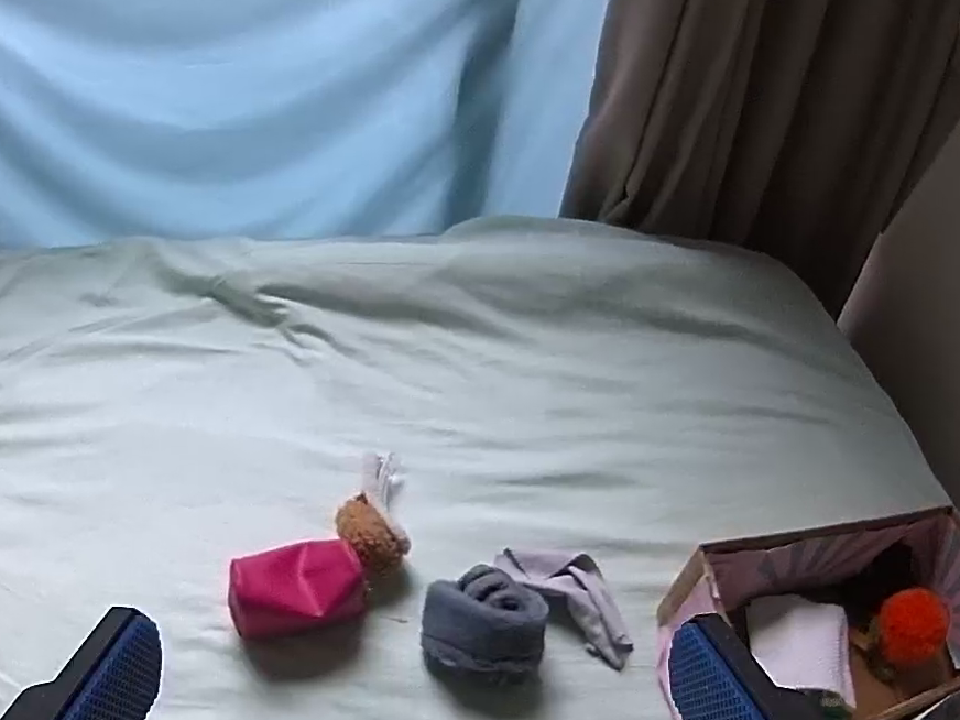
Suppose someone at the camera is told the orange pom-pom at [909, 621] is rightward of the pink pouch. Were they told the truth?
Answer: yes
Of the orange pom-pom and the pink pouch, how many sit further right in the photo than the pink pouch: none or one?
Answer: one
